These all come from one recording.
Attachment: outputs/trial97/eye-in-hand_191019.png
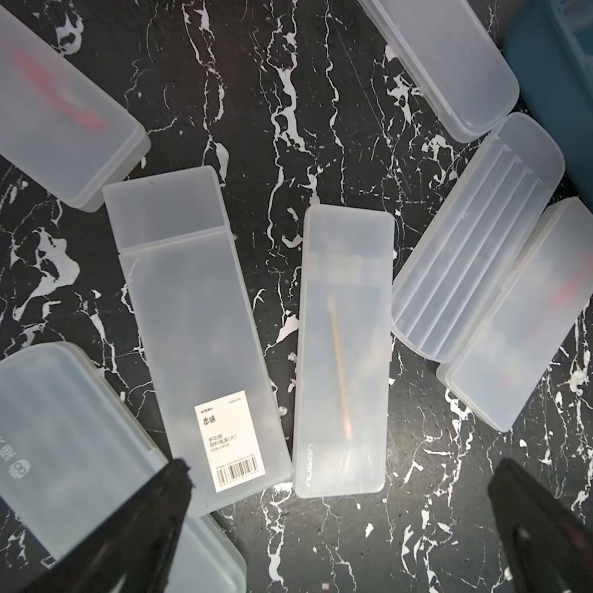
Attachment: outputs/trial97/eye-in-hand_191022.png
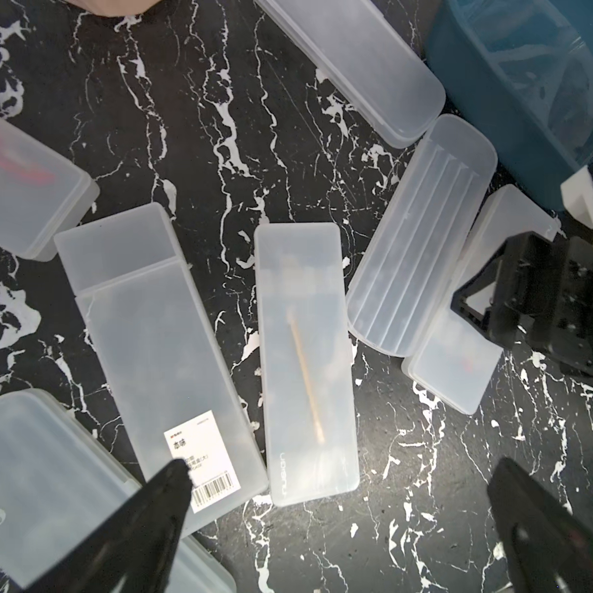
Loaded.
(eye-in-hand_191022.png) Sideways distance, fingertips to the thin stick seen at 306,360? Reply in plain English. My estimate is 0.028 m to the left.
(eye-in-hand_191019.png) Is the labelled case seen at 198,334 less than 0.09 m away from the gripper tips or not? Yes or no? No.
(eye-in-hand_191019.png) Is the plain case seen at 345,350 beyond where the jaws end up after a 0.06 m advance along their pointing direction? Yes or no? Yes.
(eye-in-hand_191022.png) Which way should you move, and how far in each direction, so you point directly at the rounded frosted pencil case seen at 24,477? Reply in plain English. That's 0.203 m to the left and 0.108 m down.
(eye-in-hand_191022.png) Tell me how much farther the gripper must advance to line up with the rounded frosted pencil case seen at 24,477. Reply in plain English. About 0.075 m along the axis.
